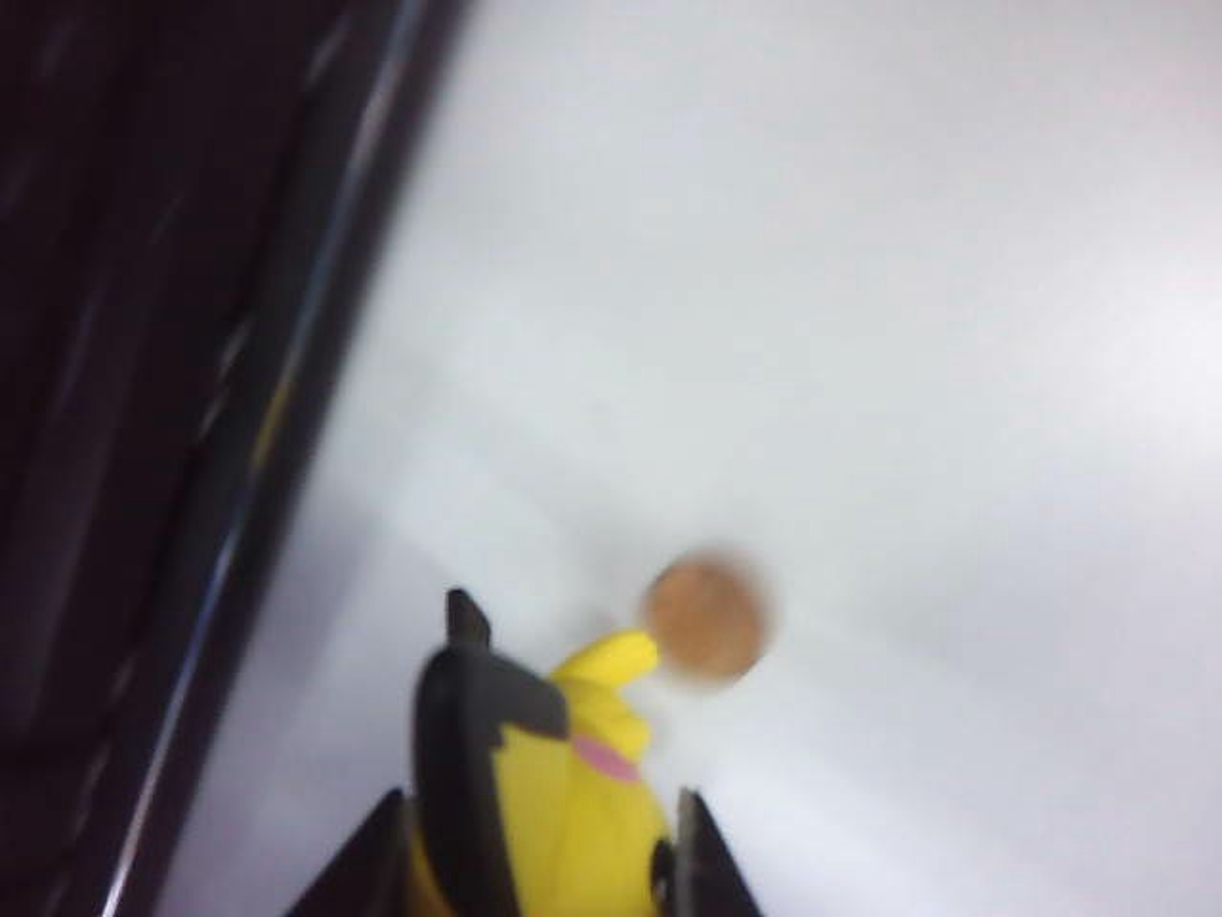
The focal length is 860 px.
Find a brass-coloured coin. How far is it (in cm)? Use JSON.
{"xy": [711, 614], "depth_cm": 13.3}
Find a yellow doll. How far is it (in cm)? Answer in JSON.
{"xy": [571, 776], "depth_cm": 8.6}
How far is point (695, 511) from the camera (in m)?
0.134
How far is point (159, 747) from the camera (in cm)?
13.8
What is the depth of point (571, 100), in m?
0.139
